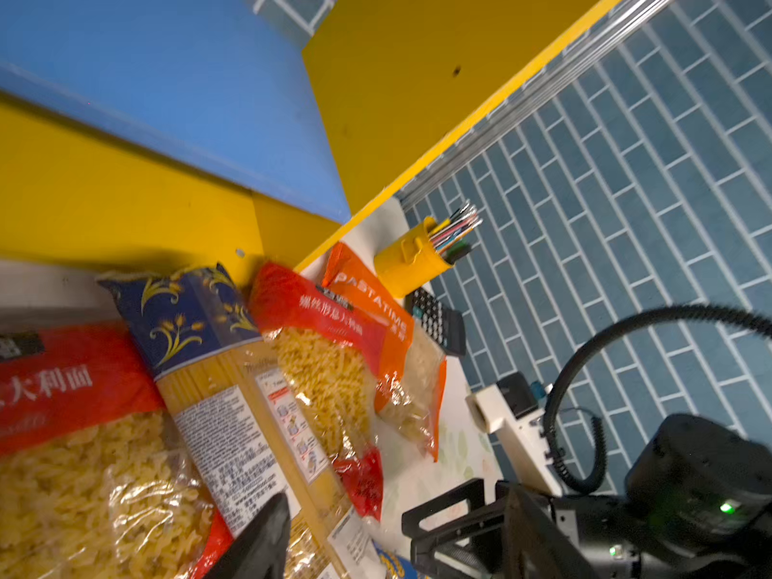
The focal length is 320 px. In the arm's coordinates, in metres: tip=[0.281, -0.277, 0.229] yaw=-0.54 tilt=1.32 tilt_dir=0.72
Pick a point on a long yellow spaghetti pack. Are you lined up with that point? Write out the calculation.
Long yellow spaghetti pack: pixel (259, 455)
Where the gripper would land if it went straight down: (160, 557)
Error right in the image: about 0.028 m
Error up in the image: about 0.051 m
Image right, in the arm's axes = (cos(yaw), sin(yaw)) = (cos(-0.54), sin(-0.54)) = (0.858, -0.514)
Image up, in the arm's axes = (-sin(yaw), cos(yaw)) = (0.514, 0.858)
Move = error right * image right + error up * image up = 0.028 * (0.858, -0.514) + 0.051 * (0.514, 0.858) = (0.050, 0.029) m
Target = tip + move = (0.281, -0.277) + (0.050, 0.029) = (0.331, -0.248) m
Length of the move = sqrt(0.050^2 + 0.029^2) = 0.058 m
Lined up (within 0.02 m)? 0.058 >= 0.02, so no
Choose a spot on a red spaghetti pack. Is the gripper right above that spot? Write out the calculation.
Red spaghetti pack: pixel (75, 491)
Where the gripper would land if it went straight down: (160, 557)
Error right in the image: about -0.047 m
Error up in the image: about 0.021 m
Image right, in the arm's axes = (cos(yaw), sin(yaw)) = (cos(-0.54), sin(-0.54)) = (0.858, -0.514)
Image up, in the arm's axes = (-sin(yaw), cos(yaw)) = (0.514, 0.858)
Move = error right * image right + error up * image up = -0.047 * (0.858, -0.514) + 0.021 * (0.514, 0.858) = (-0.030, 0.042) m
Target = tip + move = (0.281, -0.277) + (-0.030, 0.042) = (0.251, -0.235) m
Length of the move = sqrt((-0.030)^2 + 0.042^2) = 0.052 m
Lined up (within 0.02 m)? 0.052 >= 0.02, so no
